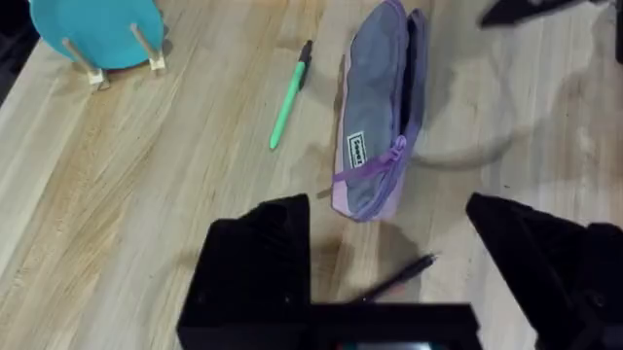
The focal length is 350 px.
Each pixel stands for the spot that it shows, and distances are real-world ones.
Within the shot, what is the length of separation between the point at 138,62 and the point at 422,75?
0.314m

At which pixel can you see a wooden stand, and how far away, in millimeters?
[99, 77], 392 millimeters

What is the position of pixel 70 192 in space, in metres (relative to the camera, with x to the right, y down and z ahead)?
(-0.251, 0.014, 0.374)

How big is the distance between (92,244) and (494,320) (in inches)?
16.52

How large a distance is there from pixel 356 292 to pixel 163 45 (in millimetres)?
362

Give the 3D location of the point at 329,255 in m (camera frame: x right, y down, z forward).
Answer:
(0.022, 0.080, 0.371)

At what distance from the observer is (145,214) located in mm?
372

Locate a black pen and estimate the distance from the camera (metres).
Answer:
(411, 271), 0.366 metres

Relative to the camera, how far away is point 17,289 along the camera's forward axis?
1.136ft

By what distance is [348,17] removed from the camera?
0.451 meters

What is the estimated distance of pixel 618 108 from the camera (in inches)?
17.34

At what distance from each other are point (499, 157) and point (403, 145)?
180 mm

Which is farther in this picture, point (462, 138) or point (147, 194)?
point (462, 138)

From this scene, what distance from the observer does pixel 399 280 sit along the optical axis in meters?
0.365

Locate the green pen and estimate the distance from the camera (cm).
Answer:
(290, 97), 40.9 cm

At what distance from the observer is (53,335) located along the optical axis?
337 millimetres

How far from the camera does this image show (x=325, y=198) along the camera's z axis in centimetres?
38.7

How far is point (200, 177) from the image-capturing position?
0.386 m

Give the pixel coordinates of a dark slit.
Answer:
(406,82)

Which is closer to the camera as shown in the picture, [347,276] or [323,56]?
[347,276]
